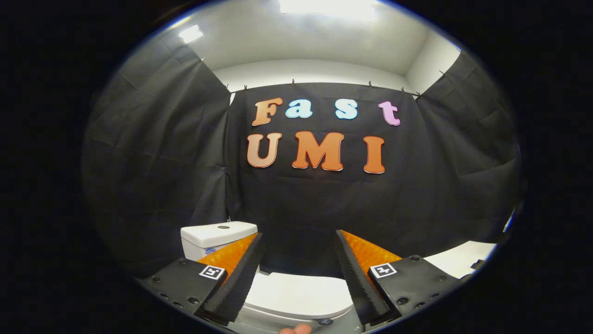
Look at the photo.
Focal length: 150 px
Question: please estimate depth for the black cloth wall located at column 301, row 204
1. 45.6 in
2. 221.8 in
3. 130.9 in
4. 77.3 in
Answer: 1. 45.6 in

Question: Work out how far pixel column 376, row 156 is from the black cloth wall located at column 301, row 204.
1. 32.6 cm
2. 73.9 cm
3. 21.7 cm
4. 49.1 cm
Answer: 2. 73.9 cm

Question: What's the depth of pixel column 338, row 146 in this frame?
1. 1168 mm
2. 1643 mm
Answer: 1. 1168 mm

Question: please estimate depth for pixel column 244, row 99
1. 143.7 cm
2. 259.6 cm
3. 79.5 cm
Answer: 1. 143.7 cm

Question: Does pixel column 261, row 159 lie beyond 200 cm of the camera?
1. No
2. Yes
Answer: 1. No

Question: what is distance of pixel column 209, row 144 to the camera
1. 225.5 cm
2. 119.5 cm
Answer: 2. 119.5 cm

